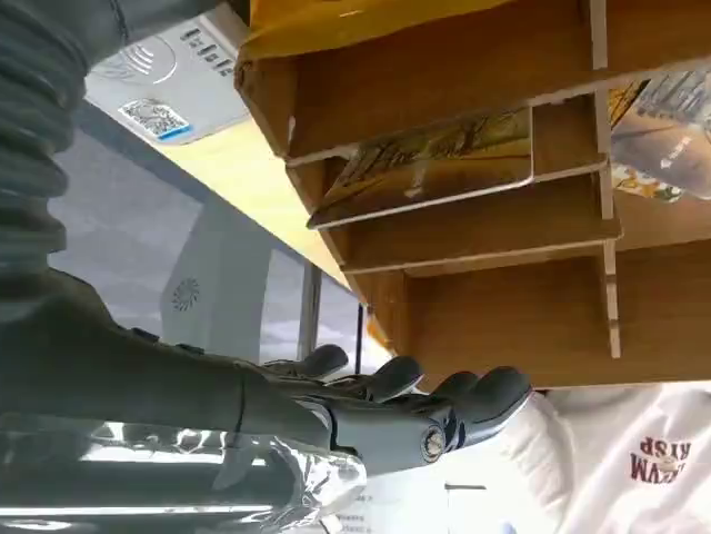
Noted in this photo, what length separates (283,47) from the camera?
13.5 centimetres

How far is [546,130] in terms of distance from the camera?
0.457 feet

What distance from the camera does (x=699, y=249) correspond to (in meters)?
0.19

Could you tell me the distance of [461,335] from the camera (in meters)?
0.22

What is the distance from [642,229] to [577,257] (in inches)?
1.15

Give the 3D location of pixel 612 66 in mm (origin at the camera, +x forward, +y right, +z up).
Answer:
(115, 64, 50)

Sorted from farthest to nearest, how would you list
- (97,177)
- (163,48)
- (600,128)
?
1. (97,177)
2. (163,48)
3. (600,128)

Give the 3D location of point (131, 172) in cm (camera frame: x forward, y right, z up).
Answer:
(173.3, -78.2, 33.0)

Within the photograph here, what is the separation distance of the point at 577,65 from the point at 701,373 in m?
0.13

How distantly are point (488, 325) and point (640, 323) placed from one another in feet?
0.20

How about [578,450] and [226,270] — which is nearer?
[578,450]

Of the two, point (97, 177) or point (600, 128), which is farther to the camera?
point (97, 177)

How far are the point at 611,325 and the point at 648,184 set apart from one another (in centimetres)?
5.5

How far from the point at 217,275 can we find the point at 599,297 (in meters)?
1.17

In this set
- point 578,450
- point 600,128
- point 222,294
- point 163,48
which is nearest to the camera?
point 600,128

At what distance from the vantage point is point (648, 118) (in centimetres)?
15.5

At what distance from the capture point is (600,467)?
0.65 m

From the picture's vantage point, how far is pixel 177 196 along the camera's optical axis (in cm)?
187.7

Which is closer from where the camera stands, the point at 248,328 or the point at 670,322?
the point at 670,322

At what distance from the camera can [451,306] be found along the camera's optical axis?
229 millimetres

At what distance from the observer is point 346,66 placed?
0.526 ft

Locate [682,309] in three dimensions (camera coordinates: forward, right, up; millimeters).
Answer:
(182, 130, -17)

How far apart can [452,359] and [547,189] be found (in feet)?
0.31
